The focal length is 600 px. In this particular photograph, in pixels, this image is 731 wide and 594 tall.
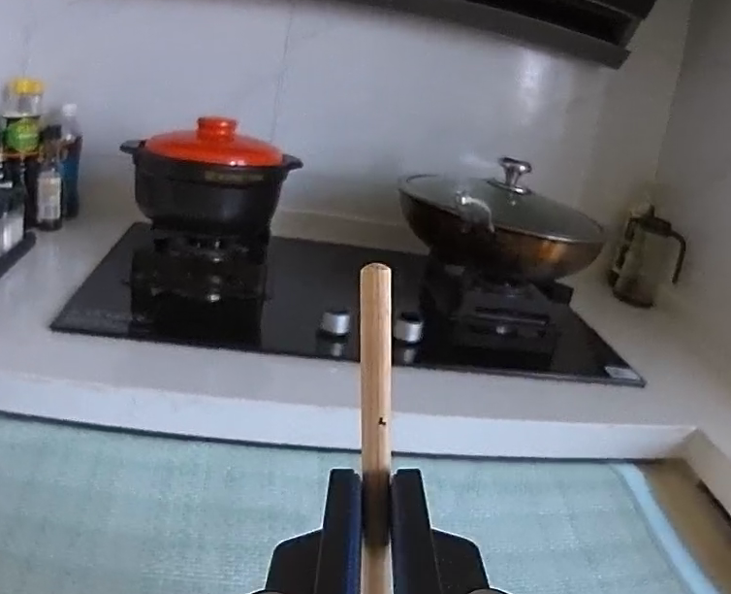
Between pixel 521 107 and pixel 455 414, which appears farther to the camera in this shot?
pixel 521 107

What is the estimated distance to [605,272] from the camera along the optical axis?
3.888 ft

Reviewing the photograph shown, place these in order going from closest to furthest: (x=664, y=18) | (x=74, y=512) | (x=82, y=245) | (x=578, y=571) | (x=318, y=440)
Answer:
(x=74, y=512)
(x=578, y=571)
(x=318, y=440)
(x=82, y=245)
(x=664, y=18)

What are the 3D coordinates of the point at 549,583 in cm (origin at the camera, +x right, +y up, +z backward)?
(16.2, -25.0, -46.6)

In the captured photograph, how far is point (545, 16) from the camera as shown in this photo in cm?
92.5

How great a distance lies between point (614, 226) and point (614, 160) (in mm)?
139

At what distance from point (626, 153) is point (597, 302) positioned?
0.330 metres

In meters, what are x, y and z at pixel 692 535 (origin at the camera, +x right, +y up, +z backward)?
(0.359, -0.255, -0.548)

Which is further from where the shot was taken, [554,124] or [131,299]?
[554,124]

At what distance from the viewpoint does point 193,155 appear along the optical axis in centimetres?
70.8

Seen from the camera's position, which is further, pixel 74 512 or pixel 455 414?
pixel 455 414

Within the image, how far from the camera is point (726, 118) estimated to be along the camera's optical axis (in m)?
0.925

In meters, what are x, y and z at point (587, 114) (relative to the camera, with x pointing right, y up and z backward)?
(0.435, 0.364, -1.087)

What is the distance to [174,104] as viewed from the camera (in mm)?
986

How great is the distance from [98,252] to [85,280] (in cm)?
12.9

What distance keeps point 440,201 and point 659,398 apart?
0.389 m

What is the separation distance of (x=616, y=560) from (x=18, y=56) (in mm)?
1148

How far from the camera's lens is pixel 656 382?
75.8cm

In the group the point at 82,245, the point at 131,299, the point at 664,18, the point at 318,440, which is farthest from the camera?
the point at 664,18

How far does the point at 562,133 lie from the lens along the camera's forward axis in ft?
3.599

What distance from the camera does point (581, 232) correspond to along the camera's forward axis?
2.563 feet

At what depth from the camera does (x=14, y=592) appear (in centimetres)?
35.0

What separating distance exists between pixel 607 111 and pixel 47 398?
1081mm
